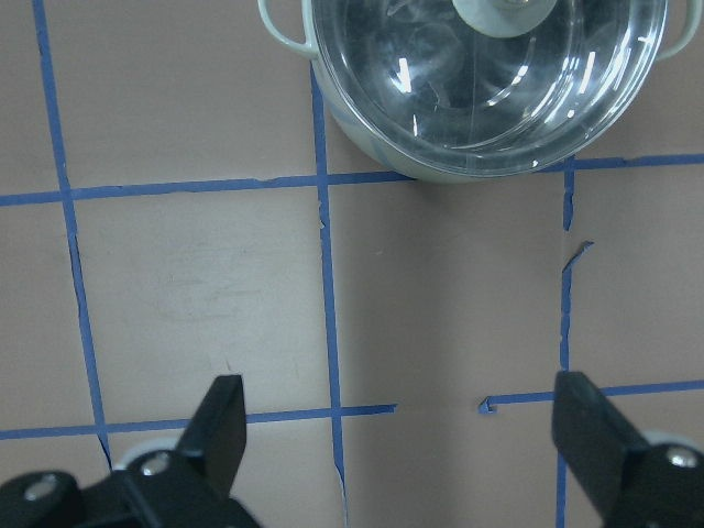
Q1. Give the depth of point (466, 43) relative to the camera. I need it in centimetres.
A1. 44.1

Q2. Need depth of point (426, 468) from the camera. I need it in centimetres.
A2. 54.9

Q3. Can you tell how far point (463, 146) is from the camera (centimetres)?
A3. 44.0

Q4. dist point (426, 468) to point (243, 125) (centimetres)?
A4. 39.6

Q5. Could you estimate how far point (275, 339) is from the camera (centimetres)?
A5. 51.6

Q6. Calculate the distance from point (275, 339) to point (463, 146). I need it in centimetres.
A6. 25.9

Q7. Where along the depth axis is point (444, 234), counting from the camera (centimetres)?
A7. 50.6

